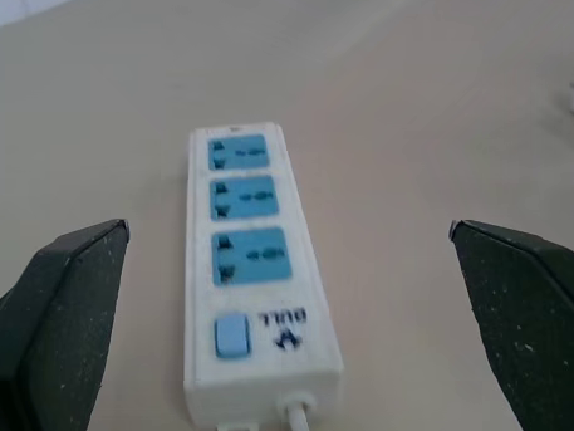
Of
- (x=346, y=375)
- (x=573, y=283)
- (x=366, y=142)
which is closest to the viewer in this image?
(x=573, y=283)

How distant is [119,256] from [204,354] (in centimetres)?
9.3

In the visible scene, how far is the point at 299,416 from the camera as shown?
18.3 centimetres

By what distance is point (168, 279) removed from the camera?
0.249m

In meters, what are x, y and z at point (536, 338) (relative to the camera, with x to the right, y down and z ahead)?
(0.037, 0.019, 0.078)

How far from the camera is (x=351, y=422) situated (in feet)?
0.640

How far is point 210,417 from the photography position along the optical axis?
18.7 cm

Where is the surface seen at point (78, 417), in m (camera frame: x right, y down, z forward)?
(-0.032, 0.031, 0.073)

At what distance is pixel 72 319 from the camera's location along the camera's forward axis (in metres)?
0.071

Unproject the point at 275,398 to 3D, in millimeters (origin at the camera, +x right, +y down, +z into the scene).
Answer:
(-4, 67, 184)

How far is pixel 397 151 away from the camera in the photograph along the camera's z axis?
0.342 metres

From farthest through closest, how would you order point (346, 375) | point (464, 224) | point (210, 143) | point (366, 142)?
point (366, 142) → point (210, 143) → point (346, 375) → point (464, 224)

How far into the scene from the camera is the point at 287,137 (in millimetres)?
355

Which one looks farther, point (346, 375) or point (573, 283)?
point (346, 375)

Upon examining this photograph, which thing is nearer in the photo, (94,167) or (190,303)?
(190,303)

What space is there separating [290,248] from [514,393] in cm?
14.4

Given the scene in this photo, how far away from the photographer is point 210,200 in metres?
0.248

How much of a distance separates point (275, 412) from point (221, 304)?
1.79 inches

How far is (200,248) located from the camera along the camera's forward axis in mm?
223

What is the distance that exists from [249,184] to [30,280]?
0.192 meters

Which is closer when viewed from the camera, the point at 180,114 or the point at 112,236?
the point at 112,236

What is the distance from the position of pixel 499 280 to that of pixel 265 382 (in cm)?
10.9

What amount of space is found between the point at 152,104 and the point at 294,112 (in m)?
0.114
